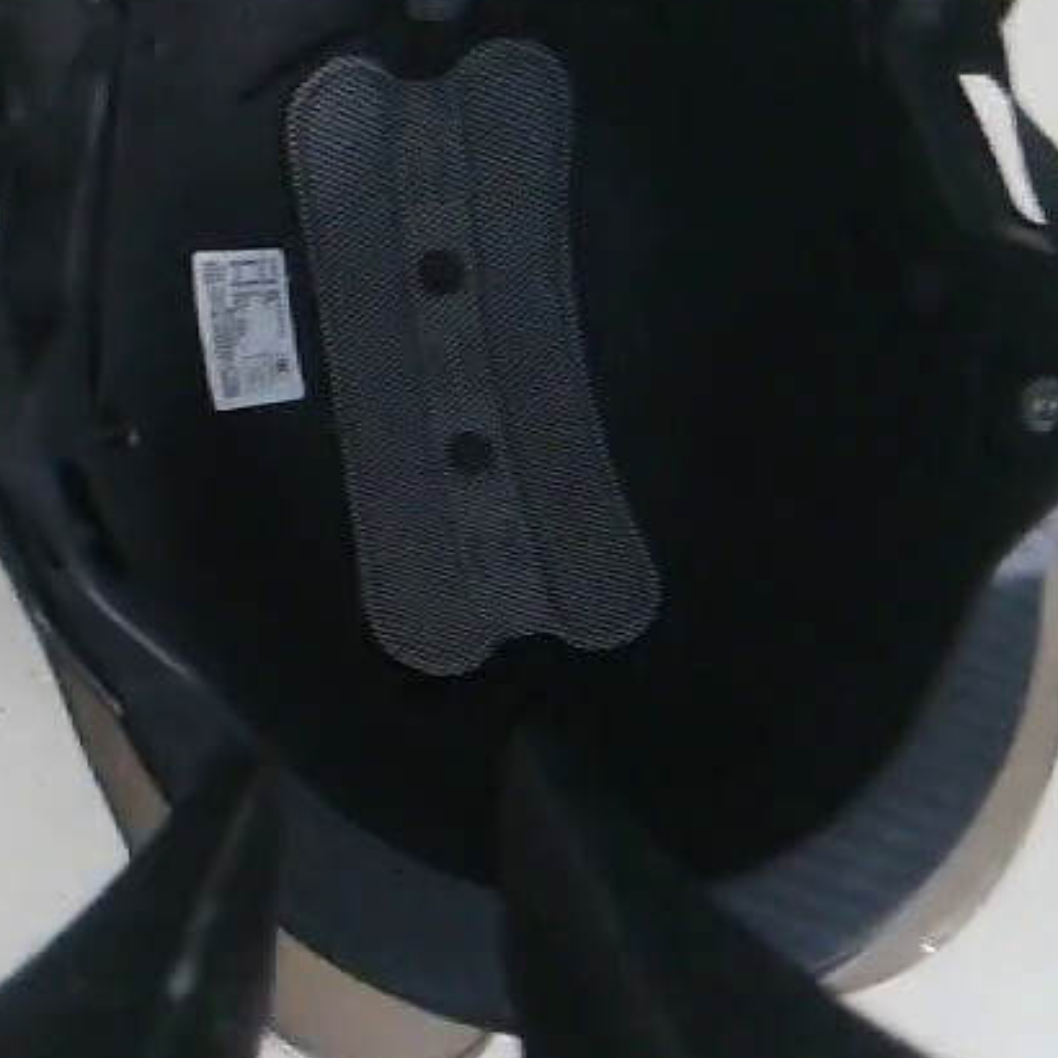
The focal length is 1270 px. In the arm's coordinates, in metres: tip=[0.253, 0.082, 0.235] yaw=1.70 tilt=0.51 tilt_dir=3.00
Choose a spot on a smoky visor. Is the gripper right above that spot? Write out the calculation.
Smoky visor: pixel (390, 1025)
Spot straight below the gripper: (248, 711)
Offset right in the picture ≈ 0.029 m
Offset up in the picture ≈ -0.063 m
Picture right, in the arm's axes = (cos(yaw), sin(yaw)) = (cos(1.70), sin(1.70)) = (-0.129, 0.992)
Picture up, in the arm's axes = (-sin(yaw), cos(yaw)) = (-0.992, -0.129)
Move = offset right * picture right + offset up * picture up = 0.029 * (-0.129, 0.992) + (-0.063) * (-0.992, -0.129) = (0.059, 0.037) m
Goal = tip + move = (0.253, 0.082) + (0.059, 0.037) = (0.312, 0.119) m
Distance to move = sqrt(0.059^2 + 0.037^2) = 0.070 m
Lined up (within 0.02 m)? 0.070 >= 0.02, so no
